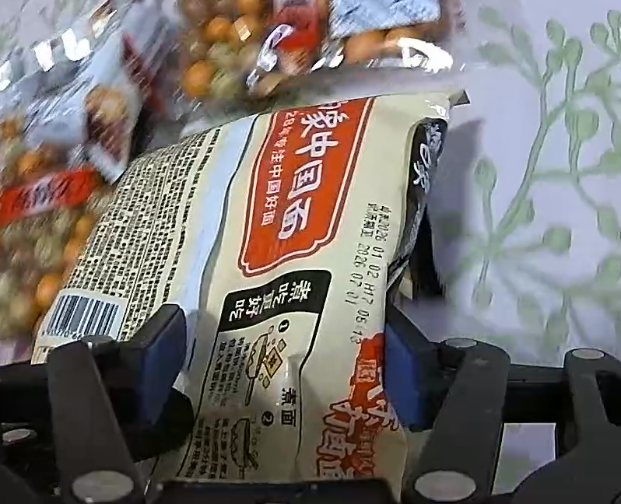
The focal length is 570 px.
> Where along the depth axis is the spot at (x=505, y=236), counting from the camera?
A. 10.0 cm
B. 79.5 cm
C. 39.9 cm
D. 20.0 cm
D
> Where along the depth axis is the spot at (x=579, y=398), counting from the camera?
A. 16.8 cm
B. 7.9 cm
B
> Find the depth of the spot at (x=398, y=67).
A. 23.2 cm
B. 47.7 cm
A
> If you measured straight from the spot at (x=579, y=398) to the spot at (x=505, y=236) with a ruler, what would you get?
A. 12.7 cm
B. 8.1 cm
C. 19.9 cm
A
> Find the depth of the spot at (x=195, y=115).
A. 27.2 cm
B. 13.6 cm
A
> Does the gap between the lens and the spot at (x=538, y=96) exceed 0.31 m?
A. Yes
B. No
B
